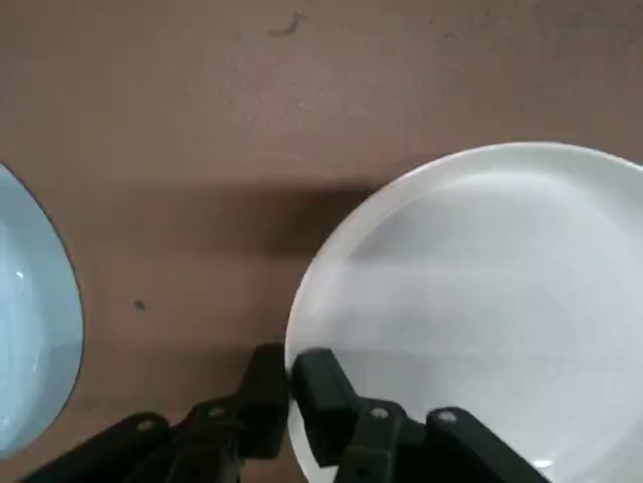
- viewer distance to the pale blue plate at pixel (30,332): 15.3 cm
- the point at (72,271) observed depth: 16.5 cm
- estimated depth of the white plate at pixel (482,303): 16.0 cm
